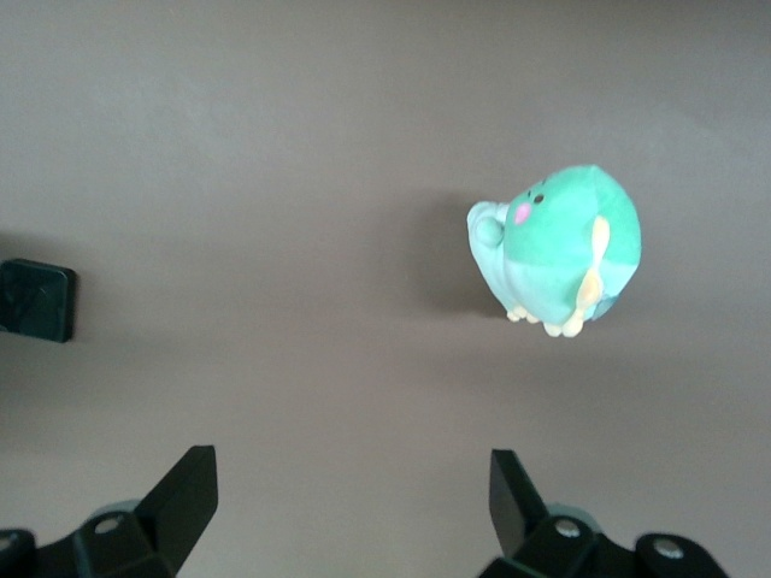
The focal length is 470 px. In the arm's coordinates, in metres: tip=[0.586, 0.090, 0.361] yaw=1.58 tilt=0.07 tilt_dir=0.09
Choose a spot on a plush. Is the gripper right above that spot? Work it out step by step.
Plush: pixel (555, 252)
Spot straight below the gripper: (373, 285)
Error right in the picture ~ 0.137 m
Error up in the picture ~ 0.053 m
Picture right, in the arm's axes = (cos(yaw), sin(yaw)) = (cos(1.58), sin(1.58)) = (-0.009, 1.000)
Picture up, in the arm's axes = (-sin(yaw), cos(yaw)) = (-1.000, -0.009)
Move = error right * picture right + error up * picture up = 0.137 * (-0.009, 1.000) + 0.053 * (-1.000, -0.009) = (-0.054, 0.137) m
New position = tip + move = (0.586, 0.090) + (-0.054, 0.137) = (0.532, 0.227) m
Distance to move = sqrt((-0.054)**2 + 0.137**2) = 0.147 m
Lined up (within 0.02 m)? 0.147 >= 0.02, so no
